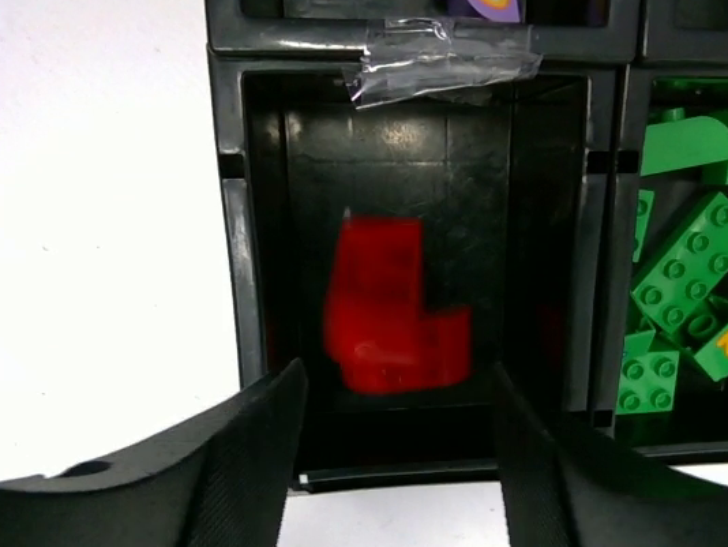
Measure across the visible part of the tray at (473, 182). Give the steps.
Actual size ≈ 11.6 cm
Opposite edges: (232, 270), (593, 282)
Size in pixels = sqrt((593 - 232)^2 + (282 - 270)^2) = 361 px
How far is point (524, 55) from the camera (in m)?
0.15
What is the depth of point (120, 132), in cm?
22.3
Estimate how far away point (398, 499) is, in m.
0.28
